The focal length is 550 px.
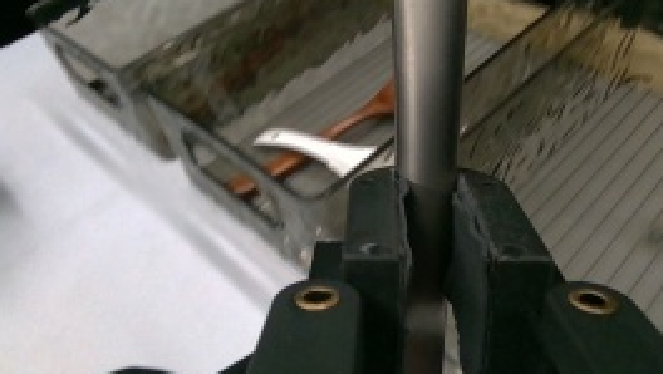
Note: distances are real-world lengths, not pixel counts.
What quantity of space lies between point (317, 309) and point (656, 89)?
0.362 m

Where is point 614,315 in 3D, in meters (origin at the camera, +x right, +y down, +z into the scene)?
(0.035, 0.016, 0.065)

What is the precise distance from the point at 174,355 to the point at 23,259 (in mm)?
135

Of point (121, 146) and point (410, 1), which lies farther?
point (121, 146)

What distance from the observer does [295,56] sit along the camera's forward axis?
39.7 centimetres

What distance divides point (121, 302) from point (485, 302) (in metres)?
0.274

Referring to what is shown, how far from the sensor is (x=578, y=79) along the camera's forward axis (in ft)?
0.978

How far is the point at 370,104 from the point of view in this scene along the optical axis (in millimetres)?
370

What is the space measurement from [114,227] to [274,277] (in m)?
0.119

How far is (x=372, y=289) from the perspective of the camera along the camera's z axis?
7.4 cm

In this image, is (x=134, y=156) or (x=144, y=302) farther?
(x=134, y=156)

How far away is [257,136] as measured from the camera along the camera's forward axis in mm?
384

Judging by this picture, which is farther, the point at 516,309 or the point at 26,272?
the point at 26,272

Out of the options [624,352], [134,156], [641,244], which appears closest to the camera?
[624,352]

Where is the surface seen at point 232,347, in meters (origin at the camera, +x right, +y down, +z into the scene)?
(-0.048, 0.079, 0.274)

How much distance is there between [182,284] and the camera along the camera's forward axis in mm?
308

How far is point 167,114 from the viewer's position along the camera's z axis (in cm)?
30.3

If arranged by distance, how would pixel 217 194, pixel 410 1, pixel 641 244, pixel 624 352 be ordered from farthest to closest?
pixel 217 194
pixel 641 244
pixel 410 1
pixel 624 352

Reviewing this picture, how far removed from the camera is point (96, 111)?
0.448 meters

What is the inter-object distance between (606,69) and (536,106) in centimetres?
8.6

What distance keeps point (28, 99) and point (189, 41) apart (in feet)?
0.706

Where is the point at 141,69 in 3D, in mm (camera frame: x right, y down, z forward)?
(-114, -72, 336)

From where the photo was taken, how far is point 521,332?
75 mm
